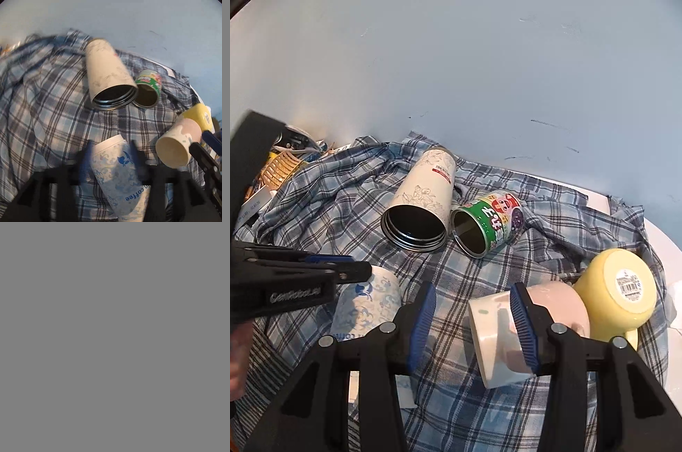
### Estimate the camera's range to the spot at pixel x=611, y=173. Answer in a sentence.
The z-distance from the camera to the spot at pixel x=611, y=173 is 12.7 in.

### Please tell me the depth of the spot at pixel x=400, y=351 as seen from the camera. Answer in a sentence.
From the viewpoint of this photo, the spot at pixel x=400, y=351 is 2.7 in away.

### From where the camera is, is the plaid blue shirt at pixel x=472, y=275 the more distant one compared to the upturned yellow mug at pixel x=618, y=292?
Yep.

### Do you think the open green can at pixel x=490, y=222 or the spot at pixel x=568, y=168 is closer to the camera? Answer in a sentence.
Between the open green can at pixel x=490, y=222 and the spot at pixel x=568, y=168, the lens is nearest to the open green can at pixel x=490, y=222.

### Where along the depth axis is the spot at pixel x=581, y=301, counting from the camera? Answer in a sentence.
The camera sees the spot at pixel x=581, y=301 at a depth of 5.6 in.

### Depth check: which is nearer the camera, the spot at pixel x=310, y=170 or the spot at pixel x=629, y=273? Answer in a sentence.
The nearer to the camera, of the spot at pixel x=310, y=170 and the spot at pixel x=629, y=273, is the spot at pixel x=629, y=273.

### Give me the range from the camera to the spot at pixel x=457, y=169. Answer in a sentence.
The z-distance from the camera to the spot at pixel x=457, y=169 is 16.3 in.

